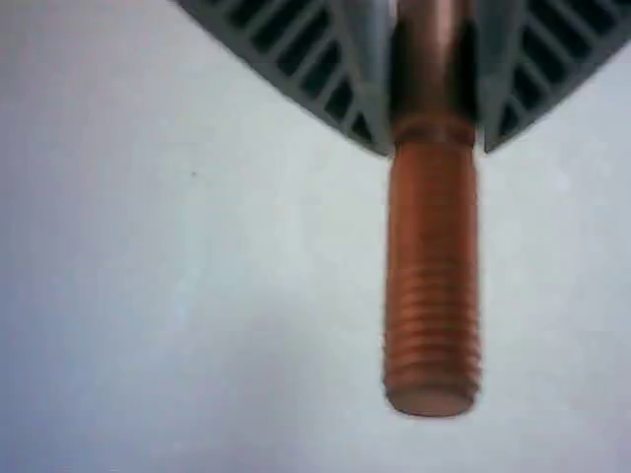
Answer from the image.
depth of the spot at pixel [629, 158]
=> Along the camera's viewing axis, the spot at pixel [629, 158] is 17 centimeters out.
